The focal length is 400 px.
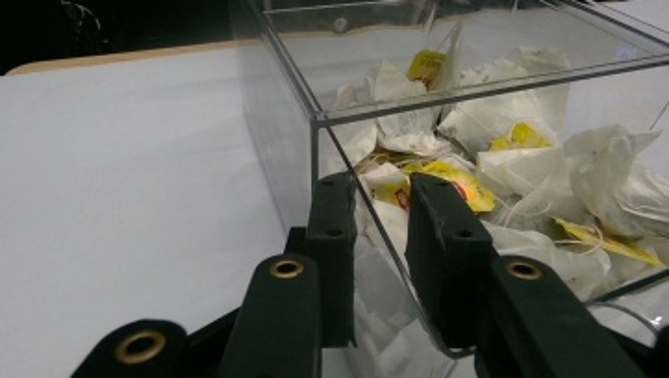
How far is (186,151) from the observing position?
27.5 centimetres

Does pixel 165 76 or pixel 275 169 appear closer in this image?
pixel 275 169

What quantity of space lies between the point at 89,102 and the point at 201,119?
0.093 meters

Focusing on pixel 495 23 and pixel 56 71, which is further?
pixel 56 71

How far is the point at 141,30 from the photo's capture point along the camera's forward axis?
1.650m

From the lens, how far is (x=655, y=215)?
15.1cm

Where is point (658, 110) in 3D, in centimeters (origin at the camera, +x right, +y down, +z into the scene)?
(13.4, -3.3, 16.2)

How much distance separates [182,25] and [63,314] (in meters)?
1.674

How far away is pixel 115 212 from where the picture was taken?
234mm

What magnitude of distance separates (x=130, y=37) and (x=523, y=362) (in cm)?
195.4

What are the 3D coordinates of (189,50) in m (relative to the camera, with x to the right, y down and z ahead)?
(-0.138, -0.132, 0.385)

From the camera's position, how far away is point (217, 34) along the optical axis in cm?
163.3

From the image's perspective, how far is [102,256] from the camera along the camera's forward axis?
8.35 inches

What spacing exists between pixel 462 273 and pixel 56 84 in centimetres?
37.8

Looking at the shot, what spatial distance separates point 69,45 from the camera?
47.87 inches

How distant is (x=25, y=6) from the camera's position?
1076 mm

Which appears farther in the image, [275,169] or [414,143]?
[275,169]

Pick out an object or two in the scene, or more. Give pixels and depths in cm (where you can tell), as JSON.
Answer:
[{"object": "box", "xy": [467, 73]}, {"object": "tea bags", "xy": [540, 175], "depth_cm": 16.7}]
